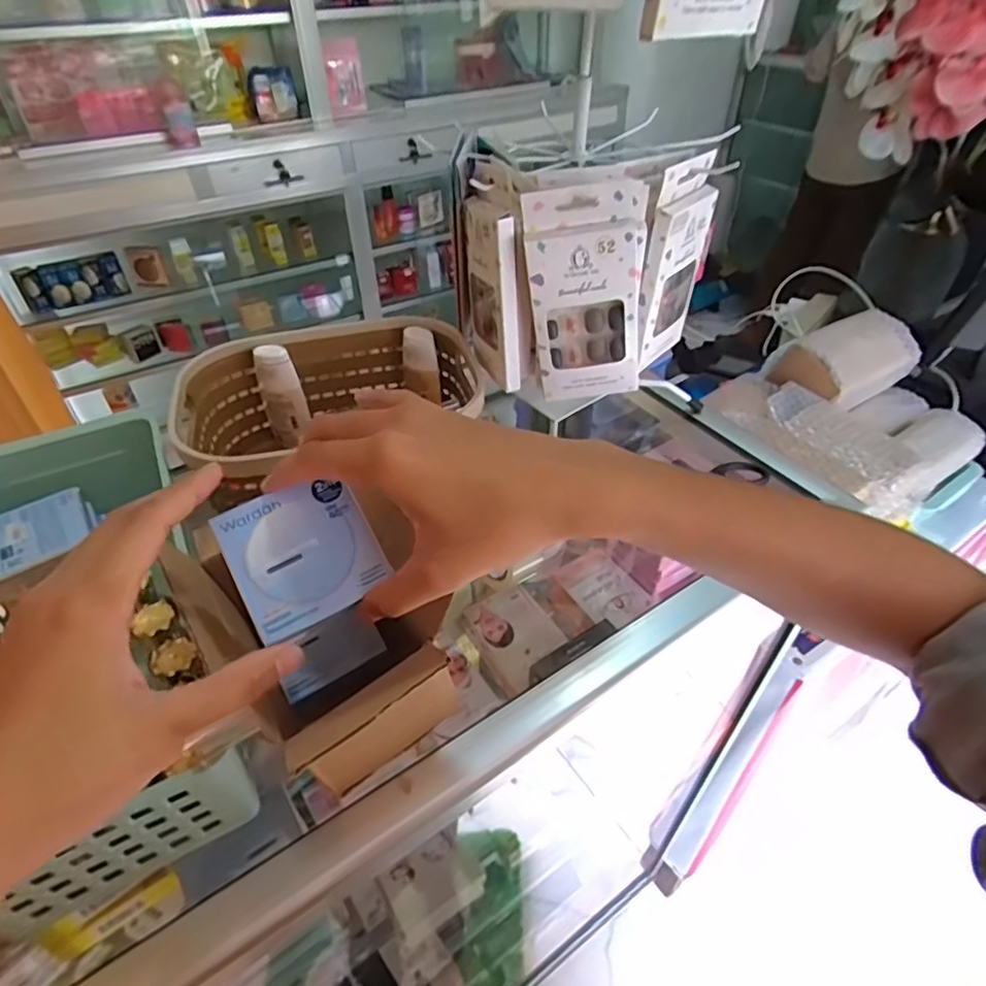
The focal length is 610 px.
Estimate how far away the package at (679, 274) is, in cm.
43.8
